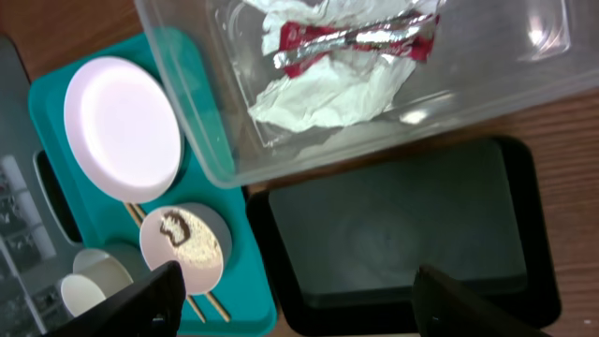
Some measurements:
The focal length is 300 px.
What's the depth to the surface at (383, 23)?
10.1 in.

the surface at (237, 314) or the surface at (297, 54) nearer to camera
The surface at (297, 54).

Guess how far the surface at (121, 200) is from the lens.
17.5 in.

Find the real distance, not the image one, between the surface at (121, 200) and the surface at (383, 23).
16.5 in.

Report the depth value at the surface at (343, 74).
10.8 in.

